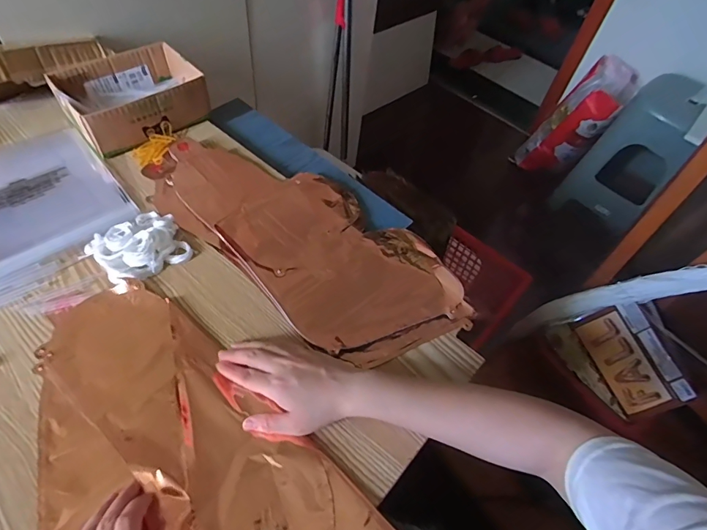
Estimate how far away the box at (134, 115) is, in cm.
63.6
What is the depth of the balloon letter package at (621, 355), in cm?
76.3
